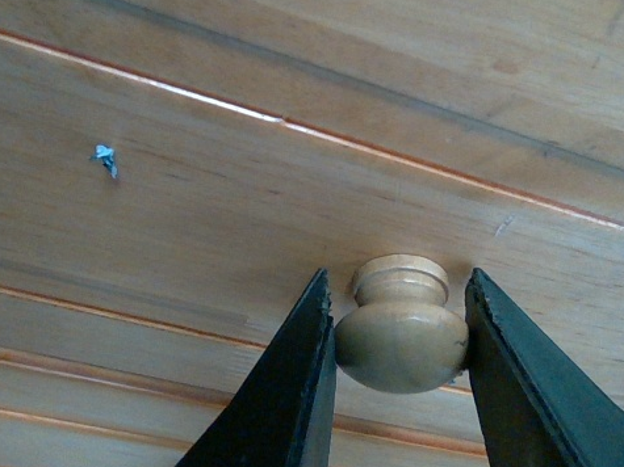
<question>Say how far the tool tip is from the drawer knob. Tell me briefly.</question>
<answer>Distance is 0.6 inches.</answer>
